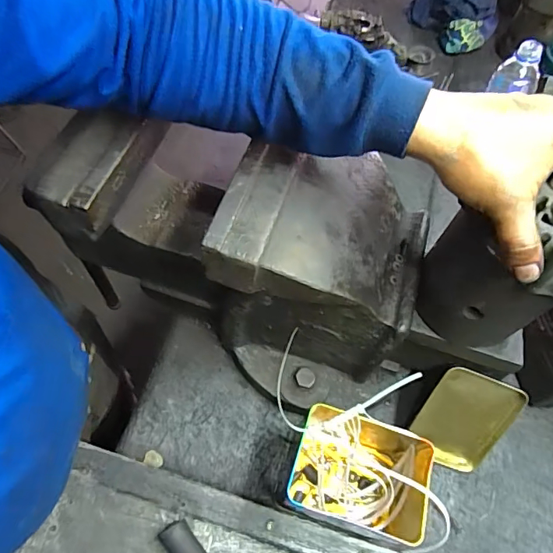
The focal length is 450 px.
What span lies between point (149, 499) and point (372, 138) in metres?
0.415

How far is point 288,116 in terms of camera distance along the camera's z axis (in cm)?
32.4

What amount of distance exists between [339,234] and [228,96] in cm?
14.5

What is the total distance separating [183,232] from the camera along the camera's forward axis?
47.9 centimetres

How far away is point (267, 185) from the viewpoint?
376mm

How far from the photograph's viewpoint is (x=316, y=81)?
1.006 ft

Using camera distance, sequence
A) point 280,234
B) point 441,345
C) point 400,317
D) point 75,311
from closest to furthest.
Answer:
1. point 280,234
2. point 400,317
3. point 441,345
4. point 75,311

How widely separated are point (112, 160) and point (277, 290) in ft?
0.561

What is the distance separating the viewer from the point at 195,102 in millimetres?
326

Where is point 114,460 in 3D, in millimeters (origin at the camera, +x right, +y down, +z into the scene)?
(-176, 200, 490)

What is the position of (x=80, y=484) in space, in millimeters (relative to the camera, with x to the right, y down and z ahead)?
(-206, 218, 473)

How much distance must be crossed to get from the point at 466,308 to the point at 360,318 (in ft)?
0.305

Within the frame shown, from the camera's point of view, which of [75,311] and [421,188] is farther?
[421,188]

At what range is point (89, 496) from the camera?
0.468m

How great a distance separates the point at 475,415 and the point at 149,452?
14.61 inches

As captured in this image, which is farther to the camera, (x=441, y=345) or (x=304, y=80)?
(x=441, y=345)

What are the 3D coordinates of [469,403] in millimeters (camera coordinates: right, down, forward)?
(214, 141, 502)

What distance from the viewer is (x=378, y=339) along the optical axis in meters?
0.439

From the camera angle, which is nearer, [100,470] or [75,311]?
[100,470]

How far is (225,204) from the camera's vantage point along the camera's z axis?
0.357m

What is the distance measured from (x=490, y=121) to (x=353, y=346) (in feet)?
0.832

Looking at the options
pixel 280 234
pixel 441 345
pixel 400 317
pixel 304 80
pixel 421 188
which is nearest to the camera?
pixel 304 80

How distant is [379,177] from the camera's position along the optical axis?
443 mm
